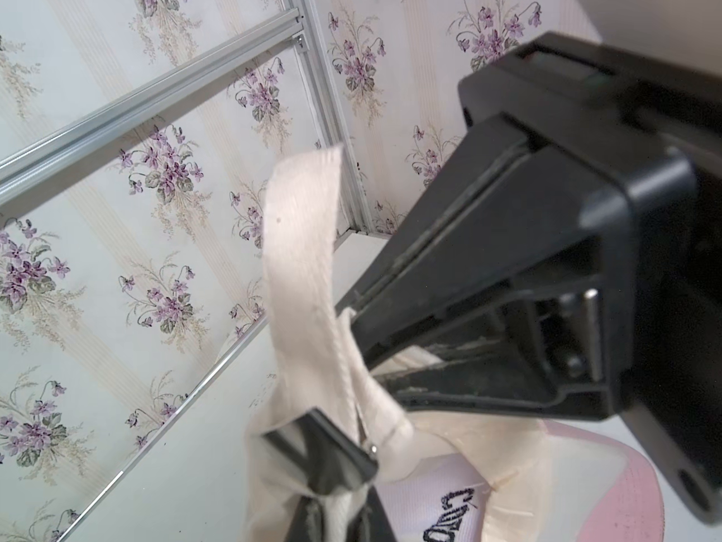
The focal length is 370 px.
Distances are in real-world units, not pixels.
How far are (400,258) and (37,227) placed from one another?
54.5 centimetres

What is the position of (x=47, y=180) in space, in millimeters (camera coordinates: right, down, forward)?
(-388, -104, 447)

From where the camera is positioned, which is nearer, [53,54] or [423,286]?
[423,286]

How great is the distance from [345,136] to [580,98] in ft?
2.431

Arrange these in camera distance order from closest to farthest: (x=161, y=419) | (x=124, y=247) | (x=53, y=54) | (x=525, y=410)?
(x=525, y=410) < (x=53, y=54) < (x=124, y=247) < (x=161, y=419)

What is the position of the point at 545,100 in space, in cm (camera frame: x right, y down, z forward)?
(4.0, -3.4, 8.5)

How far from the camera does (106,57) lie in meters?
0.474

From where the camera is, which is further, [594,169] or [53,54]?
[53,54]

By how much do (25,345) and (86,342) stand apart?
68mm

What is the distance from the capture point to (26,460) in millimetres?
467

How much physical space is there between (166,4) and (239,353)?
0.509 metres

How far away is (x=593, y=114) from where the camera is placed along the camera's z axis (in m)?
0.076

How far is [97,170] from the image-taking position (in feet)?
1.599

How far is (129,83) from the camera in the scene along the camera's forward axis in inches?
19.61

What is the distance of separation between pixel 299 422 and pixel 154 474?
0.583m

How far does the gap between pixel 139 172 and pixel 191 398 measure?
13.75 inches

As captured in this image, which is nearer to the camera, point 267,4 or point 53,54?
point 53,54

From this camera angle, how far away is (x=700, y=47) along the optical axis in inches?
2.77

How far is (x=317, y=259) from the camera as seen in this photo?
79 mm

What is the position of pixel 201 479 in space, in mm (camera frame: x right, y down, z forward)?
(-221, 270, 495)

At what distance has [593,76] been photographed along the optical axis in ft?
0.280

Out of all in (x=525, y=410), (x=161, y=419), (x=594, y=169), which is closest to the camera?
(x=594, y=169)

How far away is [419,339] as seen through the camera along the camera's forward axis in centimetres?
8.4
